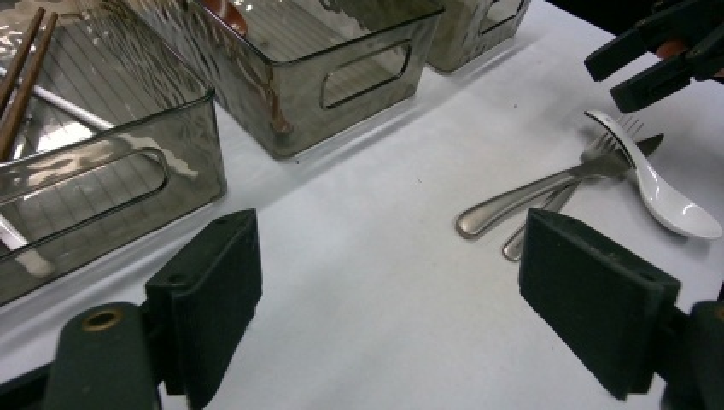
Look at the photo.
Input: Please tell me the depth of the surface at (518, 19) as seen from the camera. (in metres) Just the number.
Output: 0.40
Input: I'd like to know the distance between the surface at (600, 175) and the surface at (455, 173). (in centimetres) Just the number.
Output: 12
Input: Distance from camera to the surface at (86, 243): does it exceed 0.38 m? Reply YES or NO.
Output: NO
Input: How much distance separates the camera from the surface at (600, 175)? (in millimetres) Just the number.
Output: 289
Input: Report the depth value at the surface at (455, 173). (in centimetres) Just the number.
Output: 28
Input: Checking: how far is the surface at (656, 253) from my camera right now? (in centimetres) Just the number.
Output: 26
